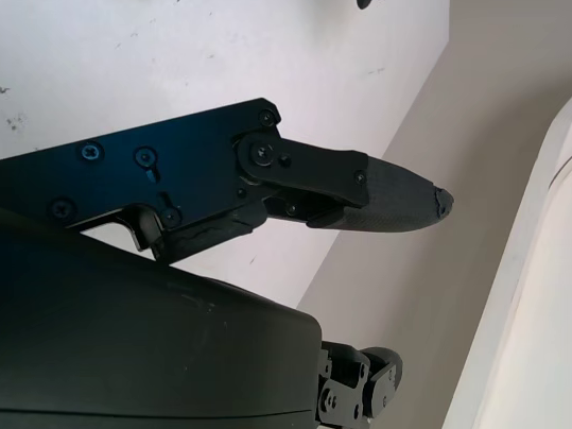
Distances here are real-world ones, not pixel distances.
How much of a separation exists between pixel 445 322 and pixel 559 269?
9.56 inches

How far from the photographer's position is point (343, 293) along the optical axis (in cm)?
85.6

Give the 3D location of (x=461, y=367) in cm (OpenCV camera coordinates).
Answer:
(32.2, 28.2, 75.8)

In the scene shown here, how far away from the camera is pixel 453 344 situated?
0.779 meters

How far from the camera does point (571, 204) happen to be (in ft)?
2.748

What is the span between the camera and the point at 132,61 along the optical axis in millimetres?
299

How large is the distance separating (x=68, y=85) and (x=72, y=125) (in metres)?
0.026

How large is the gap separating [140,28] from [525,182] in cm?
83.8

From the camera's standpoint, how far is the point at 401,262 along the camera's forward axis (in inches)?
33.71

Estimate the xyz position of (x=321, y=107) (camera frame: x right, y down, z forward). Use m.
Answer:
(0.044, -0.134, 0.524)

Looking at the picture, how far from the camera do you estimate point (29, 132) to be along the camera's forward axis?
25.9cm

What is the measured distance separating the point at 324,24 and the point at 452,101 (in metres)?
0.614

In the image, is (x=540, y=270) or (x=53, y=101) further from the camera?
(x=540, y=270)

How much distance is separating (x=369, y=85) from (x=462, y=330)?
49.4 cm

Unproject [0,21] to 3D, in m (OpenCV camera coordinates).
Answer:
(-0.157, -0.106, 0.229)

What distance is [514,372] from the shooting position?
0.731 meters

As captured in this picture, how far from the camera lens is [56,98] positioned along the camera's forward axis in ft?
0.872

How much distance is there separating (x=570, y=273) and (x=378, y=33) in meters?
0.586

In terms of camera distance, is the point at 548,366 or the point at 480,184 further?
the point at 480,184

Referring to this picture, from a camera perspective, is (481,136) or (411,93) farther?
(481,136)

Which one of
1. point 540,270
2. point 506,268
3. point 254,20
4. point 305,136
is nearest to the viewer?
point 254,20

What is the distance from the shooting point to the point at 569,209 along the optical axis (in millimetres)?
834

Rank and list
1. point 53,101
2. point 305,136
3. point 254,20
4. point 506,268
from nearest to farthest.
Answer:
point 53,101 → point 254,20 → point 305,136 → point 506,268
